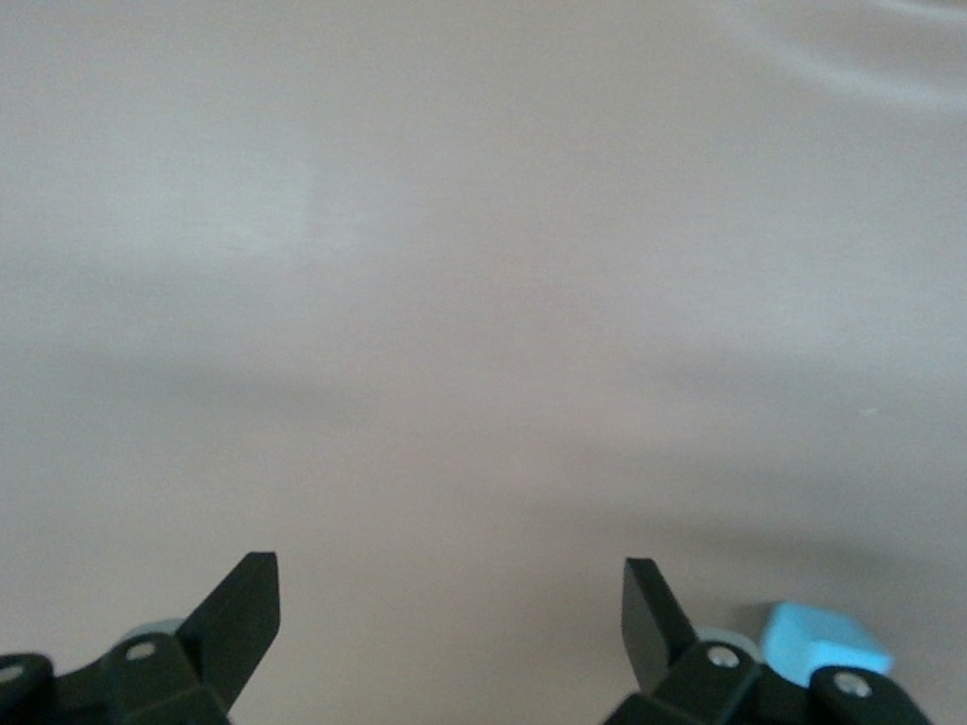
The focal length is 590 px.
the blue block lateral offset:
25.3 centimetres to the right
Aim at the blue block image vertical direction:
down
